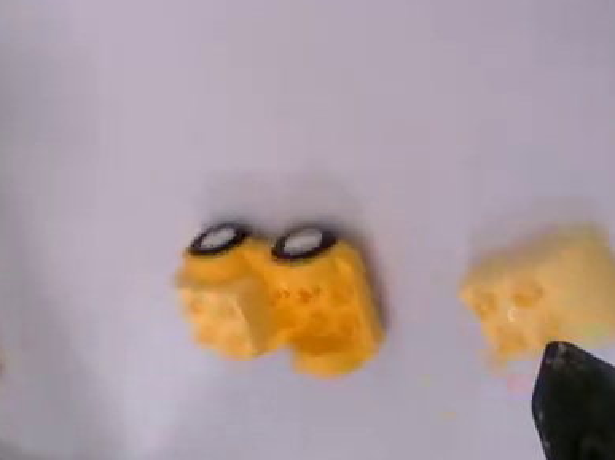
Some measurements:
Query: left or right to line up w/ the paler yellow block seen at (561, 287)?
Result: right
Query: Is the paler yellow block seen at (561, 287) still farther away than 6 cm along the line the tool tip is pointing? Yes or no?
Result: Yes.
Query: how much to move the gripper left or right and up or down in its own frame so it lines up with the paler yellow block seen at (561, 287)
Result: Right: 10.7 cm; down: 5.5 cm.
